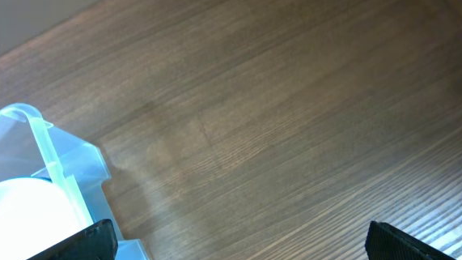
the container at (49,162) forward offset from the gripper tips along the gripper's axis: 0.16 m
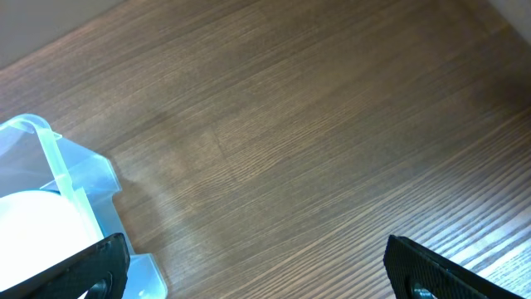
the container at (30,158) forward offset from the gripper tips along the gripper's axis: 0.23 m
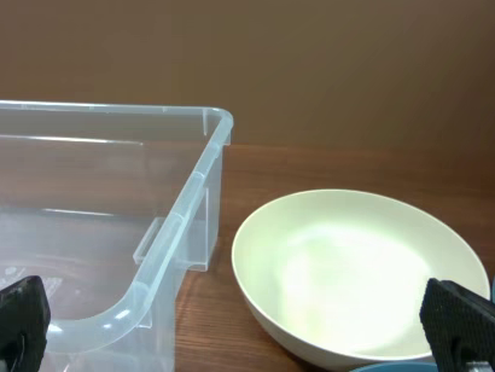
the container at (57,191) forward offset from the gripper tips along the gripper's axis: 0.32 m
